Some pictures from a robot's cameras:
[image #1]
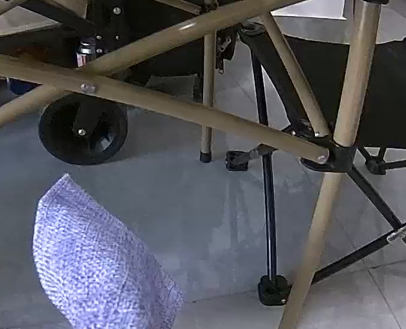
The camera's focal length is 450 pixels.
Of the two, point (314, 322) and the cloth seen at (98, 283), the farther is point (314, 322).
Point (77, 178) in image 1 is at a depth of 80.9 cm.
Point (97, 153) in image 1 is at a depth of 82.1 cm.
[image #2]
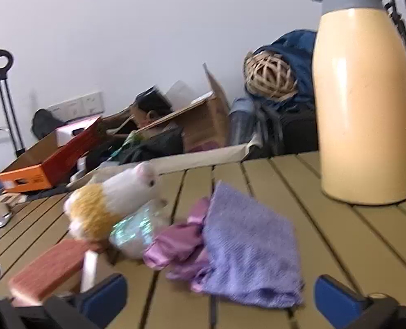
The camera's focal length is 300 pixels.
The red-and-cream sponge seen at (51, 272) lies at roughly 26.8 cm from the camera.
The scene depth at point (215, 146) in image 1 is 92.4 cm.
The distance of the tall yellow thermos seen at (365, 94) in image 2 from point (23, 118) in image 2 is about 136.0 cm.
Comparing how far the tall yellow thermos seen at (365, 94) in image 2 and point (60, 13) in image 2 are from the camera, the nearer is the tall yellow thermos seen at (365, 94) in image 2.
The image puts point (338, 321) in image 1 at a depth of 59.7 cm.
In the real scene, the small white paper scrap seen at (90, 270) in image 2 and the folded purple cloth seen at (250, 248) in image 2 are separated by 15.4 cm, point to point.
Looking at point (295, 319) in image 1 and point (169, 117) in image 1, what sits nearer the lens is point (295, 319) in image 1.
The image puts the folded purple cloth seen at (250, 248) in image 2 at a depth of 23.9 cm.
